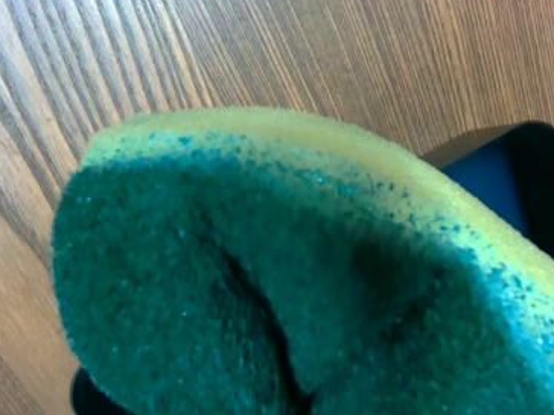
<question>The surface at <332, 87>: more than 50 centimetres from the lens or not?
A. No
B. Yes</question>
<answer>A</answer>
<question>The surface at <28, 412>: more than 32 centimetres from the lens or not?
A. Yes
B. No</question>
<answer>B</answer>
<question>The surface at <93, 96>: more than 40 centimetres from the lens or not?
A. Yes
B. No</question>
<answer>B</answer>
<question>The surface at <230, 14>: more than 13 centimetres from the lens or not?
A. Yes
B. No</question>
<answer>A</answer>
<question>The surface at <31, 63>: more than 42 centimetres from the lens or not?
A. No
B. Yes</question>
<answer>A</answer>
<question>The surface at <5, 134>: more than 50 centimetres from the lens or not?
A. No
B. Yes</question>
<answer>A</answer>
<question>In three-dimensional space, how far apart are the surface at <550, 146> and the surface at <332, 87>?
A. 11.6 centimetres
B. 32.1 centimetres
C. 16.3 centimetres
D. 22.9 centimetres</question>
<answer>A</answer>
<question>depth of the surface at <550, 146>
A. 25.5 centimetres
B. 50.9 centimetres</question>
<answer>A</answer>
